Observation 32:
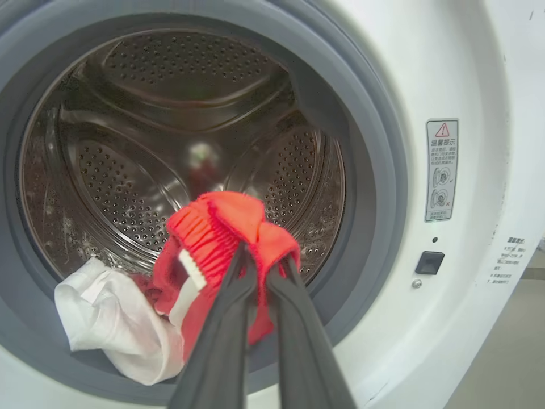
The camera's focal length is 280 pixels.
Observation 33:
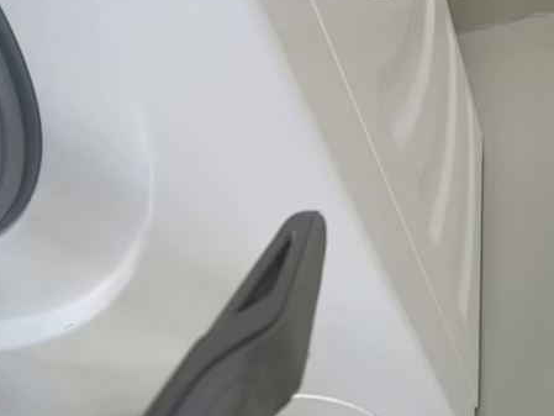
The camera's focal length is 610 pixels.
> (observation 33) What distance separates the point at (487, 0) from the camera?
101 cm.
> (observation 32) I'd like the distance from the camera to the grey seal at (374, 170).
20 cm.
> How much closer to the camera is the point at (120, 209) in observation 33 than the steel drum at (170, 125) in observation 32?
10 cm.
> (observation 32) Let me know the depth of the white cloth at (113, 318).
23 cm.
